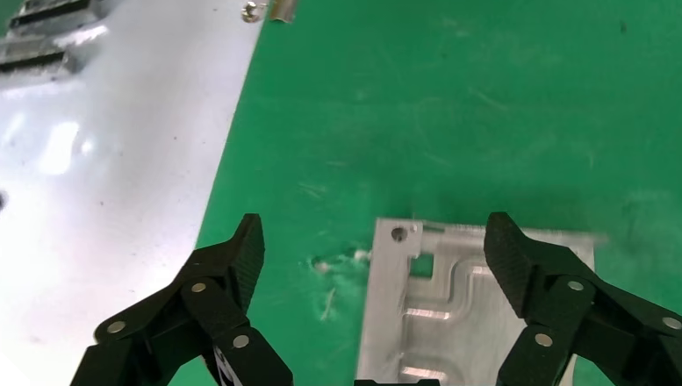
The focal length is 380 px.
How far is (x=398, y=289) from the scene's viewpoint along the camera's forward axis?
20.2 centimetres

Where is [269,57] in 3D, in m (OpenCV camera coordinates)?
(-0.052, -0.099, 0.282)

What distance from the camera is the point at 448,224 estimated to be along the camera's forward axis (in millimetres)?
211

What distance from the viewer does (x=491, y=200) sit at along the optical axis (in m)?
0.21

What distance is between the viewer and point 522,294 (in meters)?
0.12

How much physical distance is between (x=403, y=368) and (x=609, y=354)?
4.23 inches

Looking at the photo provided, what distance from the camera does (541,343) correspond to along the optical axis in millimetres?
84

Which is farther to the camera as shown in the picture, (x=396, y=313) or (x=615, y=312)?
(x=396, y=313)

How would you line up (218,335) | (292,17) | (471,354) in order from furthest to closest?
1. (292,17)
2. (471,354)
3. (218,335)

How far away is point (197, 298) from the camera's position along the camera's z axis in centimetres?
10.5

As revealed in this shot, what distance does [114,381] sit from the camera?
0.08m

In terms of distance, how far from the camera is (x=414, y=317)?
19.6 cm

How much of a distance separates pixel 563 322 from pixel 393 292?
0.12m

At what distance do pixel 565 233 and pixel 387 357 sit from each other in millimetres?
113

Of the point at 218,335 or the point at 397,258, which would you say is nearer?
the point at 218,335

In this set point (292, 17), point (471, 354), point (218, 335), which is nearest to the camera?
point (218, 335)

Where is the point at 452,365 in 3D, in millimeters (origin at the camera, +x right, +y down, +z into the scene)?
(55, 85, 184)

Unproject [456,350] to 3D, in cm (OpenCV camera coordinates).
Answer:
(5.8, 7.8, 18.6)

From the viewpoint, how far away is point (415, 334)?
0.632ft

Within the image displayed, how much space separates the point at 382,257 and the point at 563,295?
11.5 cm

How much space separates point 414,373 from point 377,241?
0.07 m

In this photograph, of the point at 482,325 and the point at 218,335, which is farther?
the point at 482,325

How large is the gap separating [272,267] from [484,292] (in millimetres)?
118
